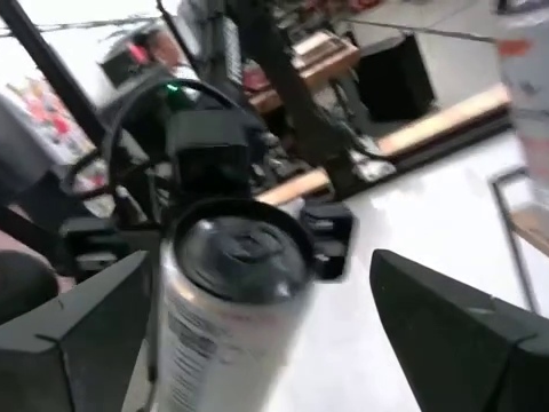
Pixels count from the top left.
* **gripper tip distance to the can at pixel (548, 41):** 0.181 m
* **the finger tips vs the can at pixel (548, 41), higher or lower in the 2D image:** lower
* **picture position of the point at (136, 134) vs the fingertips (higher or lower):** higher
